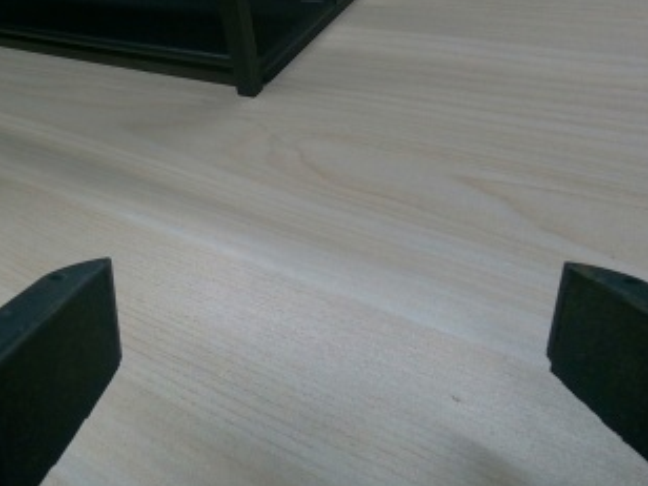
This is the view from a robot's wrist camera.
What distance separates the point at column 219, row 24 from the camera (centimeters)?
34.9 cm.

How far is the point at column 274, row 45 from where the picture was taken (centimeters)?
31.9 cm.

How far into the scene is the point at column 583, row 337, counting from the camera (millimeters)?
89 mm.

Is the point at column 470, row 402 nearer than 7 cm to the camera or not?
No.

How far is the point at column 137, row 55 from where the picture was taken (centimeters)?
35.2 cm.

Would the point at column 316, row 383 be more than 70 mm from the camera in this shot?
Yes.

